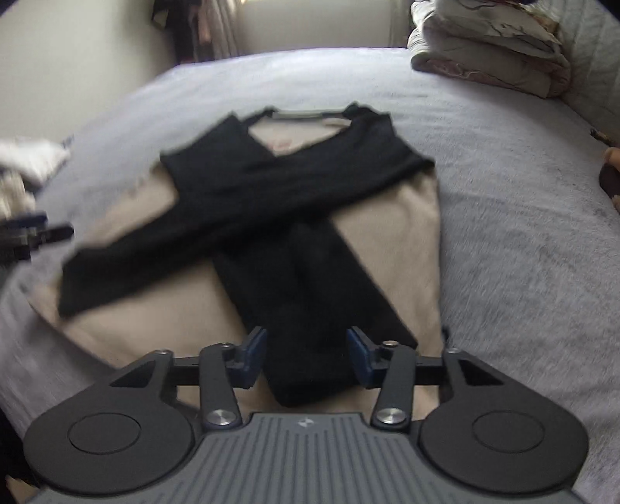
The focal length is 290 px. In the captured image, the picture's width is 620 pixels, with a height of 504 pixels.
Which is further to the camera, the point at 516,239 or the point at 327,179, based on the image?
the point at 327,179

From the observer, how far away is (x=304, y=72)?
74.8cm

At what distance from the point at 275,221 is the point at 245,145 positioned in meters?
0.196

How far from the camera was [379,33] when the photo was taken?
179.7 centimetres

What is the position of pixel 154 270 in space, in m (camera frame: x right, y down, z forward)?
(-0.127, 0.006, 0.219)

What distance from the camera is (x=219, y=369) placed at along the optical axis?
7.8 centimetres

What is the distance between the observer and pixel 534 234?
20.5cm

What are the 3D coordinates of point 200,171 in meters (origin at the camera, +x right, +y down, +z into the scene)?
(-0.129, -0.111, 0.324)

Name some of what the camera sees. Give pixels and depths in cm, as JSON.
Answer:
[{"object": "beige long-sleeved shirt", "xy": [391, 232], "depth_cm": 21.9}]

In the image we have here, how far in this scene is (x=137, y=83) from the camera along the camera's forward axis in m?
1.741

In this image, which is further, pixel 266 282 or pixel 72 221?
pixel 72 221

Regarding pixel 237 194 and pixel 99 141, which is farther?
pixel 99 141

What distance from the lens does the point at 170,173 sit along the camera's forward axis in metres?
0.332

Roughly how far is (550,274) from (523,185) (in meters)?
0.139

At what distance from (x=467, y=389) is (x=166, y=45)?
118.28 inches

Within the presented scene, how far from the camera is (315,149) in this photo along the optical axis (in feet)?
1.071

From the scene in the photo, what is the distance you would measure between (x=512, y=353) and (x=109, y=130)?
1042mm

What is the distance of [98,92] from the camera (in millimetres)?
1417
